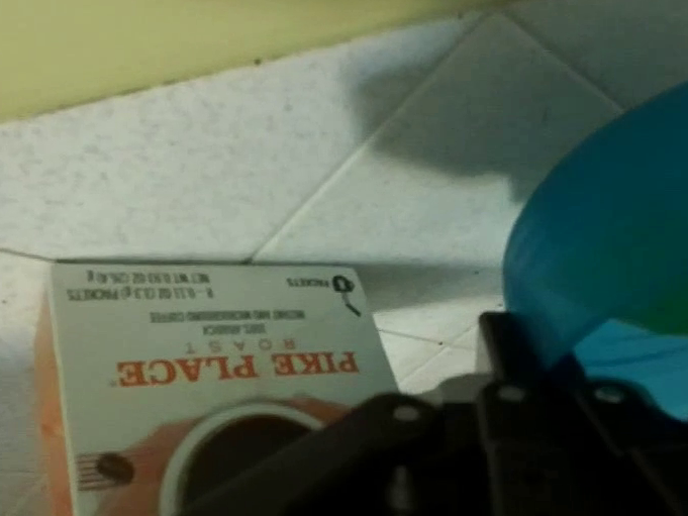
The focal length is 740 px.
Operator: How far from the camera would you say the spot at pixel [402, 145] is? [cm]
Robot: Looks like 18.8cm.
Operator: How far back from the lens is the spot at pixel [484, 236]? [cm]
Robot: The depth is 23.4cm.
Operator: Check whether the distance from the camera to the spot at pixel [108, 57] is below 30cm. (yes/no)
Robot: yes
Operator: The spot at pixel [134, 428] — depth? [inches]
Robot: The camera is 6.5in from the spot at pixel [134, 428].
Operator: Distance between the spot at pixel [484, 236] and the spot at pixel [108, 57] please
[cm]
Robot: It's about 13.2cm.
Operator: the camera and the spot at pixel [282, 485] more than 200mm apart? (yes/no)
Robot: no
